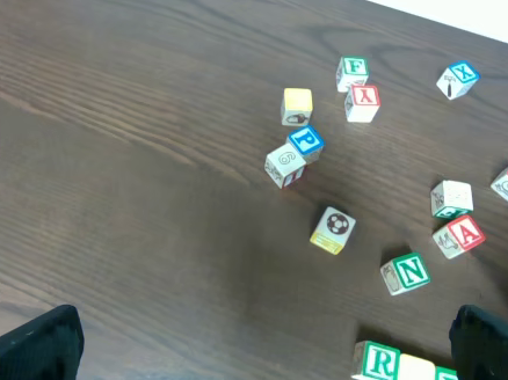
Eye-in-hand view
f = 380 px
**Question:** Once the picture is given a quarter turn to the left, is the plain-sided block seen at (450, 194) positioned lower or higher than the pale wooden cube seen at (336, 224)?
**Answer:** Higher.

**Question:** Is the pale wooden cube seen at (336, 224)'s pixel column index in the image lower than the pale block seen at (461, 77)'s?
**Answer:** Yes.

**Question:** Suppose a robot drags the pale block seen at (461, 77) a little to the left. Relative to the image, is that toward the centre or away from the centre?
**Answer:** Toward the centre.

